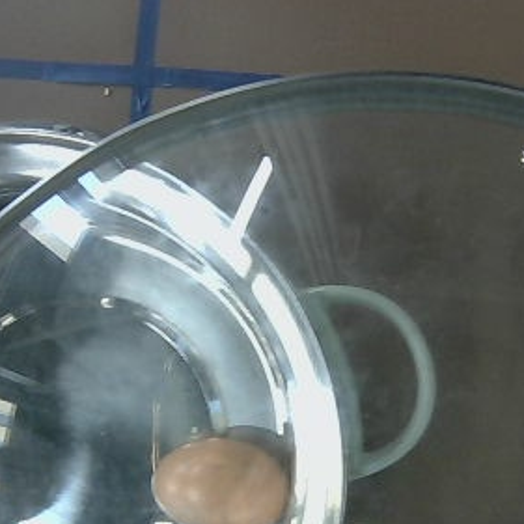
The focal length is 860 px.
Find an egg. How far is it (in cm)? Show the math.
Pixel: (228, 504)
Opposite edges: (153, 486), (288, 486)
Span in pixels = 288 - 153 = 135 px
Real span: about 4.6 cm
Depth = focal length * real span / span in pixels = 860 * 4.6 / 135 = 29.3 cm
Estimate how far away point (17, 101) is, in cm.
43.7
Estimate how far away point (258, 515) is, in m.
0.296
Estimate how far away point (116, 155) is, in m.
0.197
